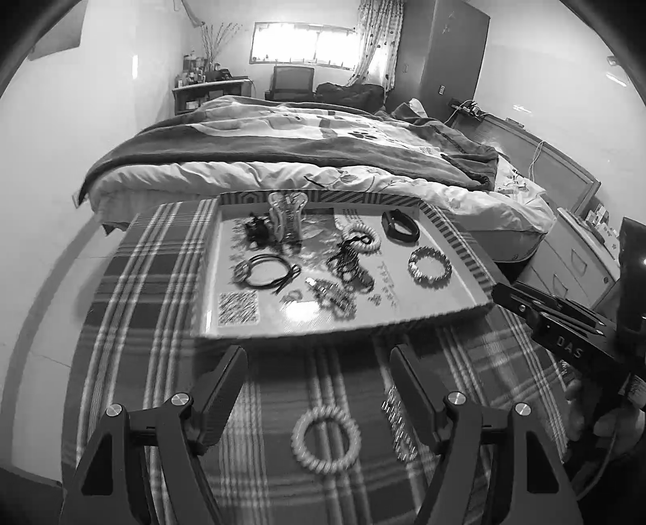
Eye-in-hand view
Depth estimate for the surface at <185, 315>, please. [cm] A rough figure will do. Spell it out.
twenty-two centimetres

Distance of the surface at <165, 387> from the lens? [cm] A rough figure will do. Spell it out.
sixteen centimetres

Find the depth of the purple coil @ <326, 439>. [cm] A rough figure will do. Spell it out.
sixteen centimetres

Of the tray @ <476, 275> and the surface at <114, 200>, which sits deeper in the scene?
the surface at <114, 200>

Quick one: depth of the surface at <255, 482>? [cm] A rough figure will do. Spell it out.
thirteen centimetres

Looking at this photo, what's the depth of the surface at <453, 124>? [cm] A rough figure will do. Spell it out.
one hundred sixty-four centimetres

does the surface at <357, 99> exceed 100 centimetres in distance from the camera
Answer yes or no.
yes

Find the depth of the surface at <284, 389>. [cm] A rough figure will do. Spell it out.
eighteen centimetres

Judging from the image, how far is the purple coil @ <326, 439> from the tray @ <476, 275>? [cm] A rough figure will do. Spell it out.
twenty-seven centimetres

